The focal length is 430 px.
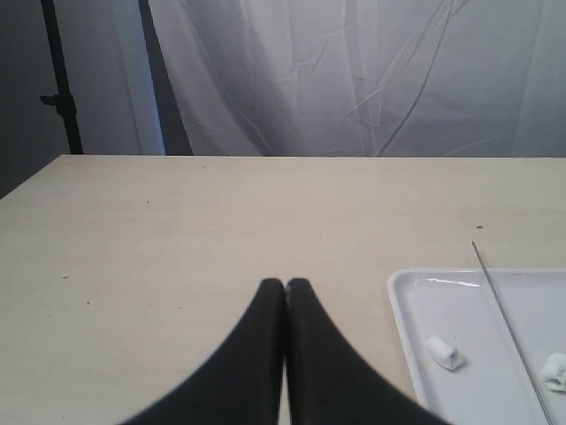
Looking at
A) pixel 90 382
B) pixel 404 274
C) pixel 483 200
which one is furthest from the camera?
pixel 483 200

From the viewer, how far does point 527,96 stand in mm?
766

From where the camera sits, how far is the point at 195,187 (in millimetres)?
613

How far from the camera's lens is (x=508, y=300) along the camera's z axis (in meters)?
0.393

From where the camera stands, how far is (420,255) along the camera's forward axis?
45.8cm

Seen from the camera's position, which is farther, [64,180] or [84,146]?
[84,146]

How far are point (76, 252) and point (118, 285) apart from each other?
0.282ft

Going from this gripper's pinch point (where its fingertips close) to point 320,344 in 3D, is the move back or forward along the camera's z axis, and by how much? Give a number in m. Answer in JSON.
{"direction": "back", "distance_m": 0.037}

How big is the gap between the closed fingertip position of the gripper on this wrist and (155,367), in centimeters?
26.5

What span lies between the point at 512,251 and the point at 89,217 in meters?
0.490

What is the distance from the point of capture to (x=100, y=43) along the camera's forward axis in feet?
2.881

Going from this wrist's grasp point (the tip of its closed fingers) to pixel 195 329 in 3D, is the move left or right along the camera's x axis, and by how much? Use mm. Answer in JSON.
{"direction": "left", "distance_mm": 75}

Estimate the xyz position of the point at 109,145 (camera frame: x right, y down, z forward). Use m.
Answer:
(-0.384, -0.105, 0.975)

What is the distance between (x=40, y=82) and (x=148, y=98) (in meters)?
0.206

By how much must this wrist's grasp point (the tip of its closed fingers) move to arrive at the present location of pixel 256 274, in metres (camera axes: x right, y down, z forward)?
(-0.027, 0.050, 0.319)

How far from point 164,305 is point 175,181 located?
0.259 metres

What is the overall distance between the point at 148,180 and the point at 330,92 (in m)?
0.378

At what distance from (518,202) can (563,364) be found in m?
0.266

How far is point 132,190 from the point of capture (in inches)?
23.91

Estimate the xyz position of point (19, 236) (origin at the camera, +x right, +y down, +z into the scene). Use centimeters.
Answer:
(-30.5, 5.1, 51.2)

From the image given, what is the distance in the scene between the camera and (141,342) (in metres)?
0.365

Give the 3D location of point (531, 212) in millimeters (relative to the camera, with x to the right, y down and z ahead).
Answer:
(301, 23, 528)

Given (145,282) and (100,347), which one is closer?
(100,347)

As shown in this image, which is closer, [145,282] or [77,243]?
[145,282]

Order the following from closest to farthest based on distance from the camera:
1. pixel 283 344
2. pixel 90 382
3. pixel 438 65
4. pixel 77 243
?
pixel 283 344
pixel 90 382
pixel 77 243
pixel 438 65

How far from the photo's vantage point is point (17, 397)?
322 millimetres

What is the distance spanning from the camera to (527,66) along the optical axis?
0.744 m
